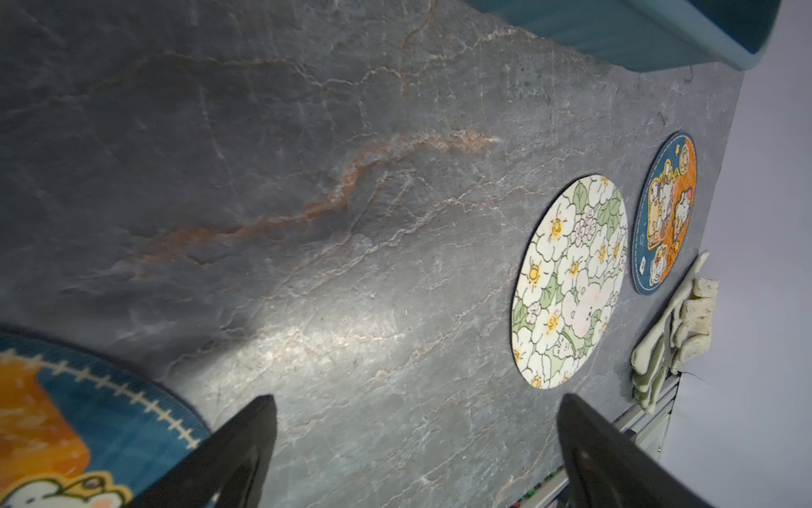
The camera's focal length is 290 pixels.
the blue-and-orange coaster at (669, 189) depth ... 12.7 inches
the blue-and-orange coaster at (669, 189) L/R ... right
